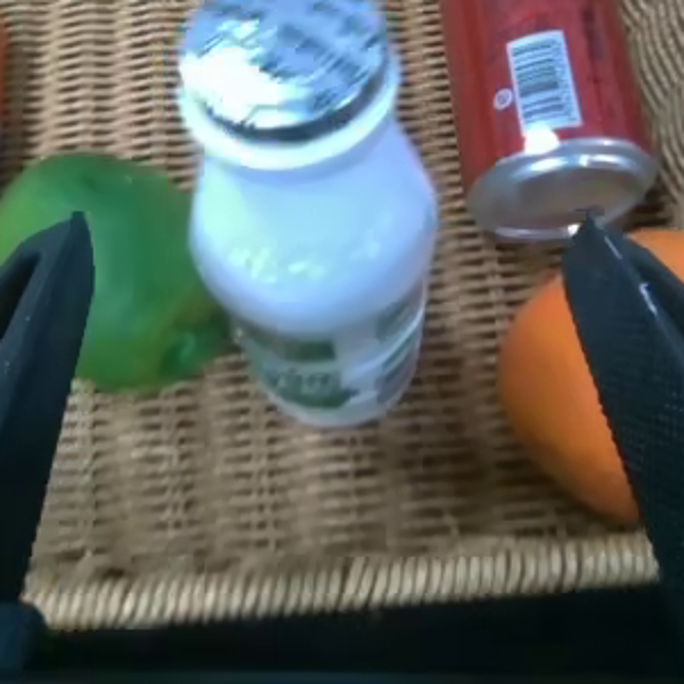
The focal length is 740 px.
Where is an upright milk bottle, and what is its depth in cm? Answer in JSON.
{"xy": [312, 239], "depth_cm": 13.2}
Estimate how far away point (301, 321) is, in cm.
14.7
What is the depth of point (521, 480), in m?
0.227
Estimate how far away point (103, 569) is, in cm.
22.0
